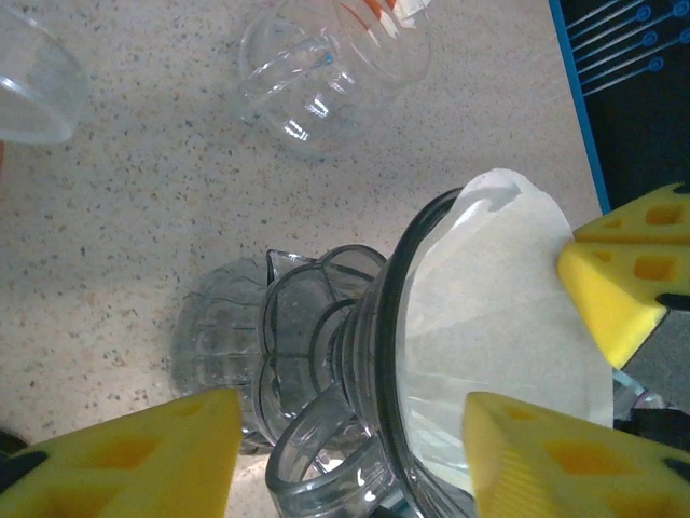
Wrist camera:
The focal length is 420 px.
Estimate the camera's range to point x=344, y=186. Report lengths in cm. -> 32.1cm
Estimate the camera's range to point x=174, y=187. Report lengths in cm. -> 24.3cm
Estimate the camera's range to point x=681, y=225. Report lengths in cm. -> 13.0cm
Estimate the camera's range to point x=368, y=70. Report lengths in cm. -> 35.8cm
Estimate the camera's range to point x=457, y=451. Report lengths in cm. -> 11.0cm
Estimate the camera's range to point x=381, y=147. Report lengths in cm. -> 35.2cm
